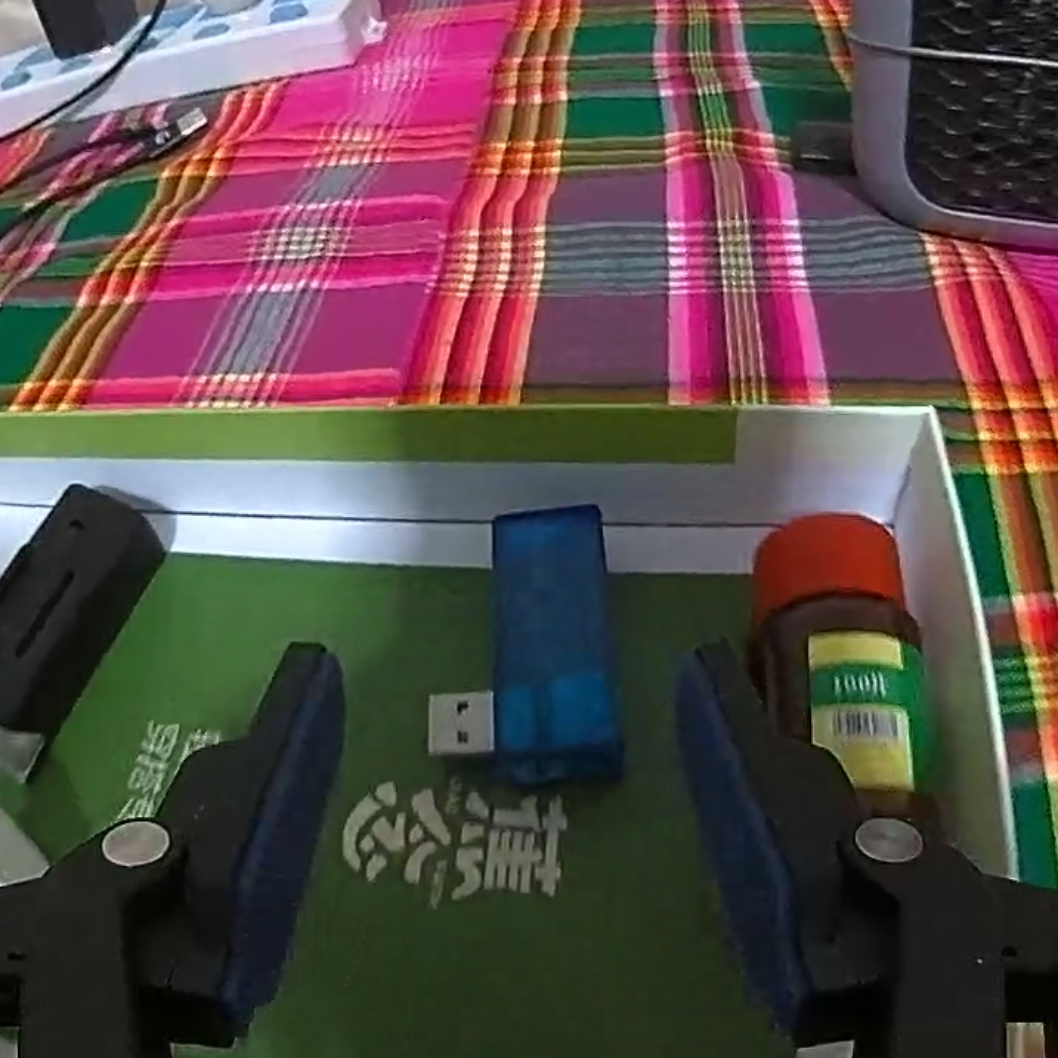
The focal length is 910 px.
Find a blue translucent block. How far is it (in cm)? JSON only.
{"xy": [553, 724], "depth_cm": 14.5}
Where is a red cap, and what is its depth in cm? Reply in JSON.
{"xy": [823, 551], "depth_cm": 14.2}
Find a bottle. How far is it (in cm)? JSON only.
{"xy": [832, 650], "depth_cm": 12.8}
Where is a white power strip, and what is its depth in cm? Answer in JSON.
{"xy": [306, 24], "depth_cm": 37.4}
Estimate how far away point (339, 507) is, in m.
0.194
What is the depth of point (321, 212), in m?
0.289
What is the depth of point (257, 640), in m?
0.180
